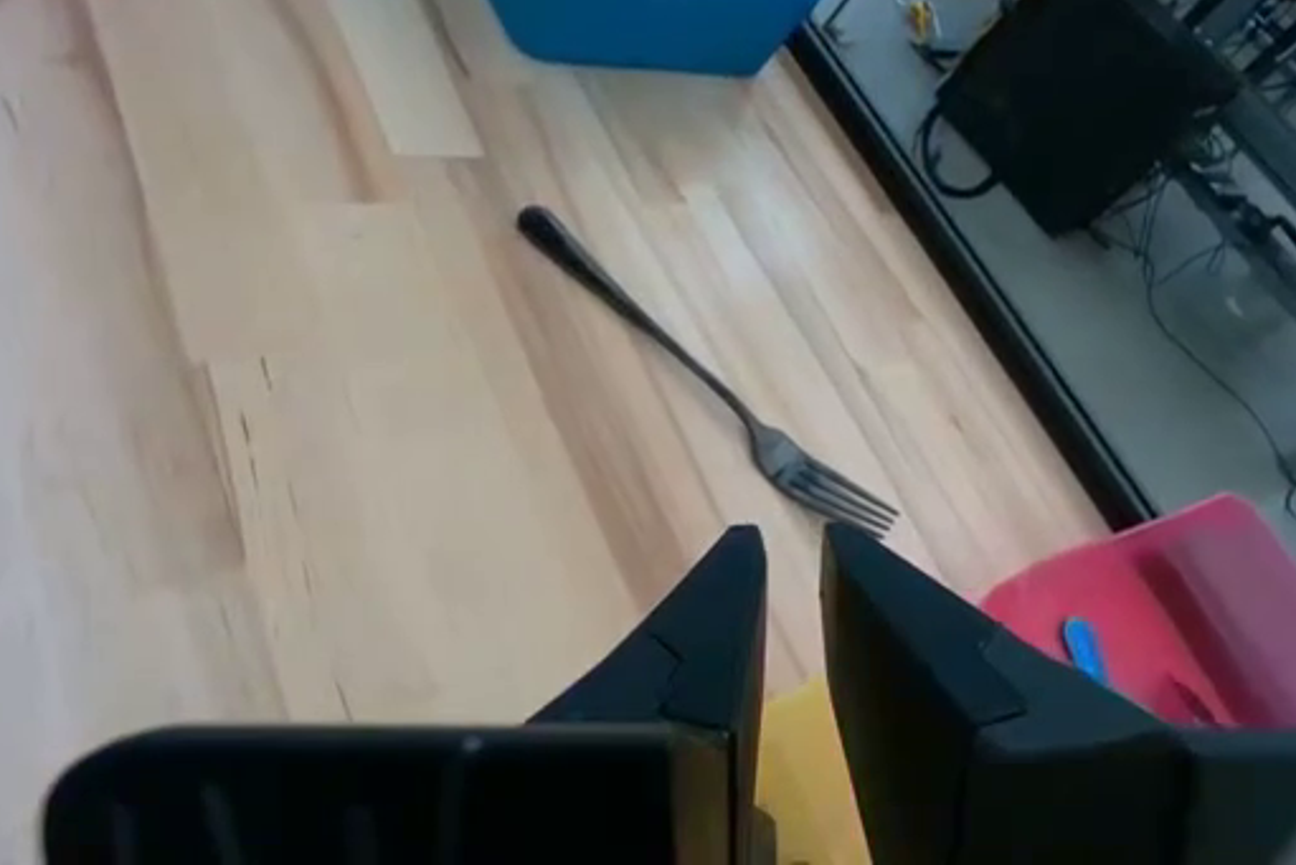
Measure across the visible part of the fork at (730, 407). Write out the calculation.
Real size ≈ 20.8 cm
Endpoints: (517, 223), (880, 537)
Size in the image = √((880 - 517)² + (537 - 223)²) = 480 px
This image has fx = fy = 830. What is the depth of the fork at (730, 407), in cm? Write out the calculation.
Distance = focal length × real size / size in the image = 830 × 20.8 / 480 = 36.0 cm
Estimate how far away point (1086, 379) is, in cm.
210.0
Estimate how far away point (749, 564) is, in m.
0.09
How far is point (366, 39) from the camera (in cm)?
37.8
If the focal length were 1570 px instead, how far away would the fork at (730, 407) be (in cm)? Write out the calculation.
Distance = focal length × real size / size in the image = 1570 × 20.8 / 480 = 68.0 cm
